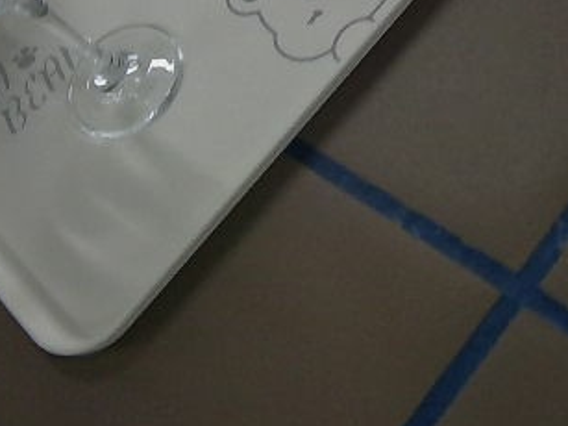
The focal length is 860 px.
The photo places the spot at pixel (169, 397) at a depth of 386 millimetres.
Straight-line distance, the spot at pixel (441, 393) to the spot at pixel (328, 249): 76 millimetres.
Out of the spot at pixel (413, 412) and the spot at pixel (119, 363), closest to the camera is the spot at pixel (413, 412).
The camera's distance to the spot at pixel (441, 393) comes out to 342 millimetres.
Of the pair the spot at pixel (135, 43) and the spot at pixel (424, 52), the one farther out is the spot at pixel (135, 43).
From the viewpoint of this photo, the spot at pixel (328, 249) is 372 millimetres away.
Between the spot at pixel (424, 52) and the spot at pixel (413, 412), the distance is 154 millimetres.
